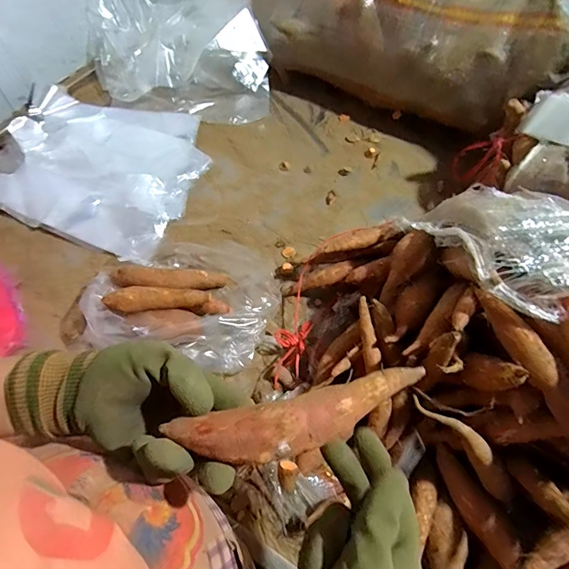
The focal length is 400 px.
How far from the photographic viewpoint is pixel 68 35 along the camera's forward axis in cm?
70.1

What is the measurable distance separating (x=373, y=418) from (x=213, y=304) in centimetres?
25.2

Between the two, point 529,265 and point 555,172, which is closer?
point 529,265

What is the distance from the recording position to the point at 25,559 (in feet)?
0.568

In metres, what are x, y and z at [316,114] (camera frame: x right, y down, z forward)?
(0.059, -0.319, 0.751)

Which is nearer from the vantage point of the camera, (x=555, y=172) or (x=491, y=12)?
(x=555, y=172)

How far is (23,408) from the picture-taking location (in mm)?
297

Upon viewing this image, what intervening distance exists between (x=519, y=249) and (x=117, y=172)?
0.561 meters

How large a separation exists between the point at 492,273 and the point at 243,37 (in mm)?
589

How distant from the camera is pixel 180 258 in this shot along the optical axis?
592 millimetres

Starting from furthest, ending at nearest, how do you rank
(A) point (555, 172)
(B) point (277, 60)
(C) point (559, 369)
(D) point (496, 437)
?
1. (B) point (277, 60)
2. (A) point (555, 172)
3. (D) point (496, 437)
4. (C) point (559, 369)

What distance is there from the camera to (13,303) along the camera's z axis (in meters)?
0.516

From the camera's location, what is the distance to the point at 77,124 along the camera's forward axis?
674mm

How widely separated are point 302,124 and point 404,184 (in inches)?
8.47

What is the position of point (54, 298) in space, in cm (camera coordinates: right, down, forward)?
(-31.8, 1.9, 55.5)

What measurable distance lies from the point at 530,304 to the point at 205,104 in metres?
0.652

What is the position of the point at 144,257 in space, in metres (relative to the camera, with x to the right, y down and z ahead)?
(-0.200, -0.039, 0.575)

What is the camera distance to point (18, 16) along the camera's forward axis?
63.5 cm

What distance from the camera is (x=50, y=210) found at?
1.970 feet

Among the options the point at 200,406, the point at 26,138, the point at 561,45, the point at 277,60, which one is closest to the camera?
the point at 200,406

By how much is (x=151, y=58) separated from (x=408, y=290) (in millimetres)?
626

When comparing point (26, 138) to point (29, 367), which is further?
point (26, 138)

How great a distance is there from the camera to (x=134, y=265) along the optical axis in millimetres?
556
